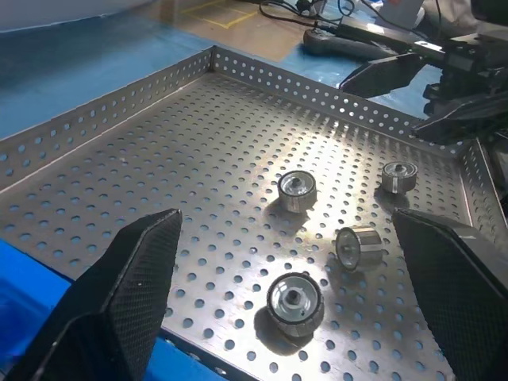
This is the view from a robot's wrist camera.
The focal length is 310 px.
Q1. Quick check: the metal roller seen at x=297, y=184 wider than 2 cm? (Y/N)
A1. Y

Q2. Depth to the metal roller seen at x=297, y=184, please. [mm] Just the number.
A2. 277

